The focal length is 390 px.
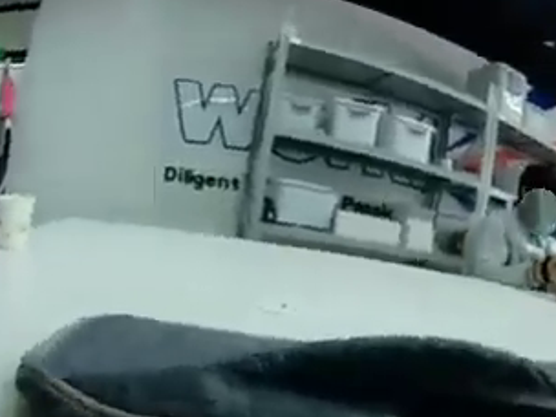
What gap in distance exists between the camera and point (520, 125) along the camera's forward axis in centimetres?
253.9

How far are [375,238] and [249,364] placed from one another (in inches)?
95.63

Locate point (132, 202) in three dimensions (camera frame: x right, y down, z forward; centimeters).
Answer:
(-99.8, -7.0, 256.5)

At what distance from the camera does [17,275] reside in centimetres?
40.4

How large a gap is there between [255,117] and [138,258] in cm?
224.6

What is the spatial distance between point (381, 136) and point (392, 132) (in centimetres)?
10.1

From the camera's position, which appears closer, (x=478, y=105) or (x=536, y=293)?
(x=536, y=293)

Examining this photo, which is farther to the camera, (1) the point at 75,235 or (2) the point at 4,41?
(2) the point at 4,41

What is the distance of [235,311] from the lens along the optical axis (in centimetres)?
41.9

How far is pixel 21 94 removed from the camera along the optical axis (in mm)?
2218

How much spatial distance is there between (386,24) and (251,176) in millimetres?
1743

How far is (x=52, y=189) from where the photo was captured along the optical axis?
7.780 feet

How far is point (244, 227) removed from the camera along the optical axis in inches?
103.15

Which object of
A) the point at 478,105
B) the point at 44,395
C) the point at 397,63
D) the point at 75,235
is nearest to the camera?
the point at 44,395

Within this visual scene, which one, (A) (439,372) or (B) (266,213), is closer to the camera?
(A) (439,372)

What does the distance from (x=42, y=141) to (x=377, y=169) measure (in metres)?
2.45

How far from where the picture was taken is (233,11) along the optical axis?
8.649 feet

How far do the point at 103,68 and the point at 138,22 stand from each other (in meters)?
0.42

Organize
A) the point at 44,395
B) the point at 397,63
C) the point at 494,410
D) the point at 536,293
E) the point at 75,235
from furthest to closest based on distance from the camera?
the point at 397,63 > the point at 536,293 > the point at 75,235 > the point at 494,410 > the point at 44,395

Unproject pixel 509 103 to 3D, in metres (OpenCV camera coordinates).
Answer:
(1.757, -0.893, 2.535)

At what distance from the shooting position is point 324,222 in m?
2.49

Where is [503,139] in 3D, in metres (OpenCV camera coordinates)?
(1.975, -0.696, 2.987)

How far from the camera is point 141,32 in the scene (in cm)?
246.9
